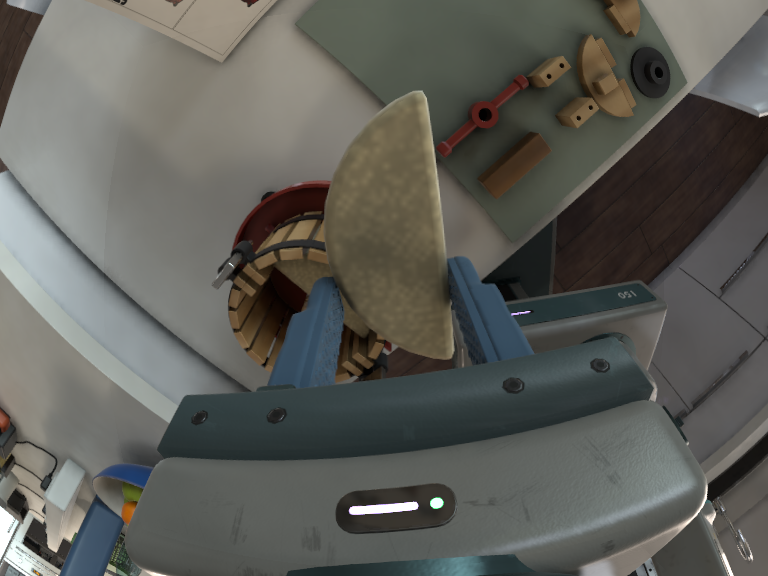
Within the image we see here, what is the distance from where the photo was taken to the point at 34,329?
38.0cm

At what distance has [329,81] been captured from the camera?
1.288 ft

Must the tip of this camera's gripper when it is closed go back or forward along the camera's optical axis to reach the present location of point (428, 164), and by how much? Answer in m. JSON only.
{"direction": "back", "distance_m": 0.036}

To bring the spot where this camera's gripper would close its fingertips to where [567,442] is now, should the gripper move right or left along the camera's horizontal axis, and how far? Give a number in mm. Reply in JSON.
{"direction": "right", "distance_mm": 27}

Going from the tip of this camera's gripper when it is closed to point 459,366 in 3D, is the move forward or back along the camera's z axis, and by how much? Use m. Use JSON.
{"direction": "forward", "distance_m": 0.310}

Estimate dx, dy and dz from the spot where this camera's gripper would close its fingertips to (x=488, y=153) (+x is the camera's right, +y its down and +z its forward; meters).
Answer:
(0.132, -0.174, 0.265)

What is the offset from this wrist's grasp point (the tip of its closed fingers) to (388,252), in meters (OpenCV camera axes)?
(-0.003, -0.013, -0.019)

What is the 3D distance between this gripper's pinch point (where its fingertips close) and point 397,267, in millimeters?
18

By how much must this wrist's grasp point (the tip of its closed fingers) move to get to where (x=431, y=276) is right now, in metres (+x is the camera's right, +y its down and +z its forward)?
(0.016, -0.004, -0.014)

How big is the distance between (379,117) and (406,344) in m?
0.101

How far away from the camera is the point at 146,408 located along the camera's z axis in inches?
17.57

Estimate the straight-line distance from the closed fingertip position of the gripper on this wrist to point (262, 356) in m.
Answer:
0.253

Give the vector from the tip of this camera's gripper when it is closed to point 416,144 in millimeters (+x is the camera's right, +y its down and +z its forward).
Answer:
(7, -52, -40)

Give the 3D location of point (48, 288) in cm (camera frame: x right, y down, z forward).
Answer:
(-55.5, 0.1, 40.6)

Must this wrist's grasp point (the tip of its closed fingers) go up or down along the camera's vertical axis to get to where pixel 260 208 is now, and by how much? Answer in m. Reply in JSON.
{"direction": "up", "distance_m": 0.094}

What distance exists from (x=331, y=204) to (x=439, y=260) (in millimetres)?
50

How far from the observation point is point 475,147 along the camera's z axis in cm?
42.6

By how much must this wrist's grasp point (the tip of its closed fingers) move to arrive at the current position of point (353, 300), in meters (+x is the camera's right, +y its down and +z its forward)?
(-0.018, 0.007, -0.009)

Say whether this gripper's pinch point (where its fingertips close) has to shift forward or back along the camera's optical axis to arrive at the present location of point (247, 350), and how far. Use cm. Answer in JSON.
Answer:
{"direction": "forward", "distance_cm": 19.6}

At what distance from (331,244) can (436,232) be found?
1.68 inches
